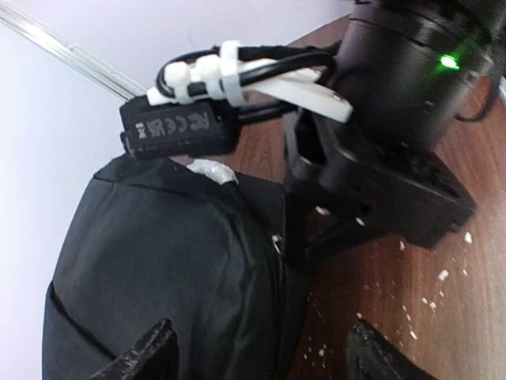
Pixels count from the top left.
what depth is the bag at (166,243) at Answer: 153 mm
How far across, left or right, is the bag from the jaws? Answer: Left 58 mm
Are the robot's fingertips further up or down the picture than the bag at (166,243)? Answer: Down
